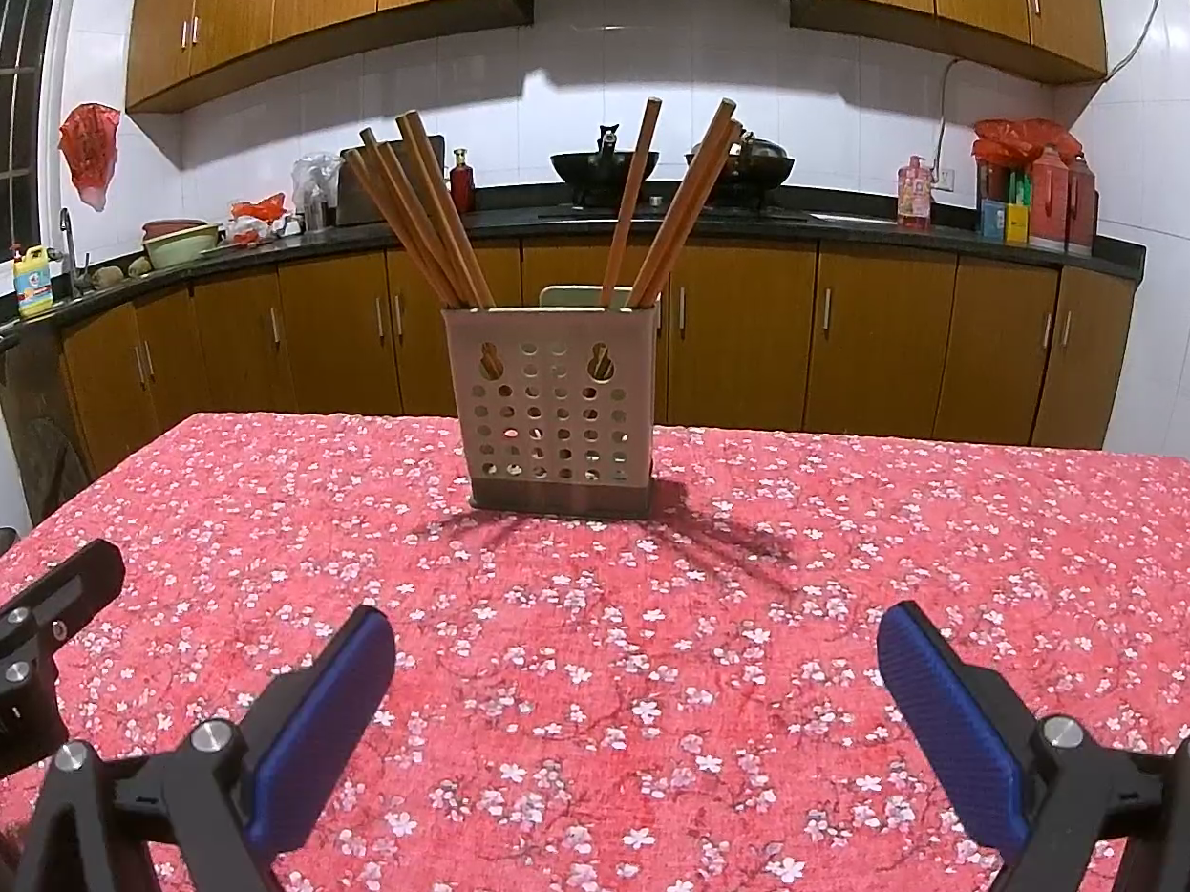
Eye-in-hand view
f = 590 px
### Give me the width of the pale perforated utensil holder, please. Reply in plain English.
The physical width of the pale perforated utensil holder comes out to 13.1cm.

### Tell me which of the pale perforated utensil holder and the red flowered cloth sits nearer to the lens. Reply in plain English.
Comparing how far the pale perforated utensil holder and the red flowered cloth are from the camera, the nearer is the red flowered cloth.

### How far is it from the red flowered cloth @ (637,811) over to the slim pale wooden chopstick @ (451,229)? Reply in plain English.
The distance of the red flowered cloth @ (637,811) from the slim pale wooden chopstick @ (451,229) is about 32.0cm.

